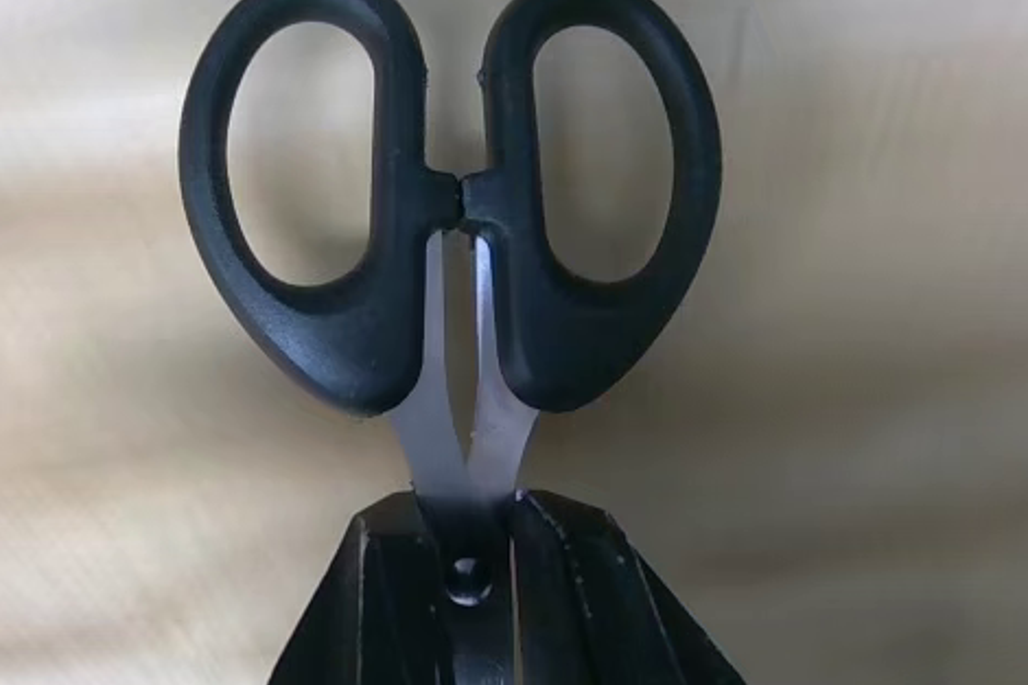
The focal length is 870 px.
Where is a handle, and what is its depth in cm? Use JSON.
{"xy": [348, 335], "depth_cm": 9.0}
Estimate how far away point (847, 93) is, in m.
0.13
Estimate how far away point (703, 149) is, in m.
0.10
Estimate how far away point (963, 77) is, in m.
0.13
